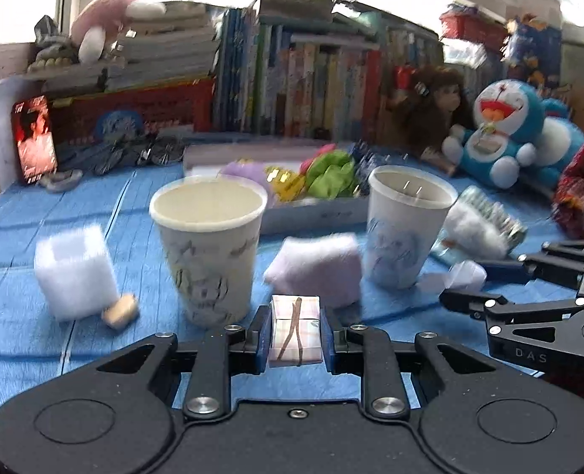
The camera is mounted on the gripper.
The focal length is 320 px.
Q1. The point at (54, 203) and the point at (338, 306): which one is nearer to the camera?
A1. the point at (338, 306)

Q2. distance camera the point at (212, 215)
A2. 22.8 cm

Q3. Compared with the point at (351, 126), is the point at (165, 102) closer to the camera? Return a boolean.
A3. true

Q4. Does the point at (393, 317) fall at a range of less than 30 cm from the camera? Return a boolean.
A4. true

